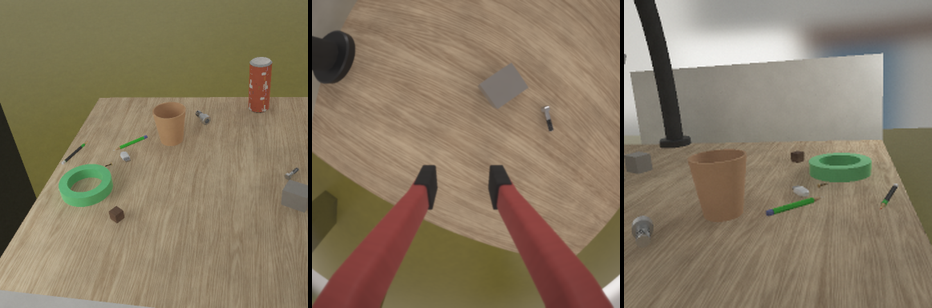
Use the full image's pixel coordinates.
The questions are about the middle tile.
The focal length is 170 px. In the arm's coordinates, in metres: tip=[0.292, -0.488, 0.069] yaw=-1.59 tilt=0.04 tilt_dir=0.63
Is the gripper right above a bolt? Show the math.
Bolt: pixel (547, 116)
Going straight down, the gripper lands at: (464, 133)
Gap right in the picture ≈ 0.114 m
Gap up in the picture ≈ 0.030 m
Picture right, in the arm's axes = (cos(yaw), sin(yaw)) = (cos(-1.59), sin(-1.59)) = (-0.019, -1.000)
Picture up, in the arm's axes = (-sin(yaw), cos(yaw)) = (1.000, -0.019)
Move = gap right · picture right + gap up · picture up = 0.114 · (-0.019, -1.000) + 0.030 · (1.000, -0.019) = (0.028, -0.115) m
Goal = tip + move = (0.292, -0.488) + (0.028, -0.115) = (0.320, -0.603) m
Distance to move = √(0.028² + (-0.115)²) = 0.118 m
Lined up (within 0.02 m)? 0.118 ≥ 0.02, so no
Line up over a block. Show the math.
Block: pixel (502, 86)
Going straight down, the gripper lands at: (464, 133)
Gap right in the picture ≈ 0.043 m
Gap up in the picture ≈ 0.064 m
Picture right, in the arm's axes = (cos(yaw), sin(yaw)) = (cos(-1.59), sin(-1.59)) = (-0.019, -1.000)
Picture up, in the arm's axes = (-sin(yaw), cos(yaw)) = (1.000, -0.019)
Move = gap right · picture right + gap up · picture up = 0.043 · (-0.019, -1.000) + 0.064 · (1.000, -0.019) = (0.063, -0.044) m
Goal = tip + move = (0.292, -0.488) + (0.063, -0.044) = (0.355, -0.532) m
Distance to move = √(0.063² + (-0.044)²) = 0.077 m
Already lined up (within 0.02 m)? 0.077 ≥ 0.02, so no
